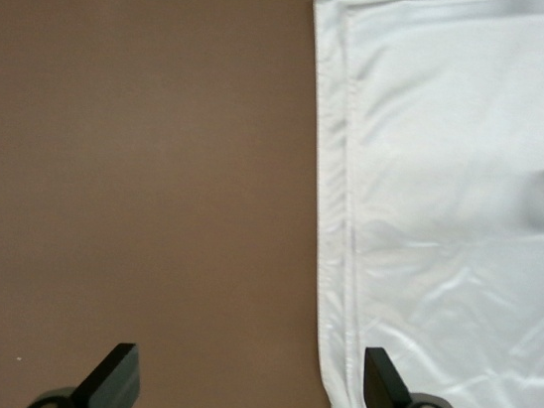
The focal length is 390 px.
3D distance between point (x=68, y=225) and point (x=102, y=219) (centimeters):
5.7
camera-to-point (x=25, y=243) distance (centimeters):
61.4
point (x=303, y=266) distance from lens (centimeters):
59.9
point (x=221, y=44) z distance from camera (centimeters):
55.7
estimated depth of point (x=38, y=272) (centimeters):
62.1
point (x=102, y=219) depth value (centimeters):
60.3
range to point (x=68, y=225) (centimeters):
60.7
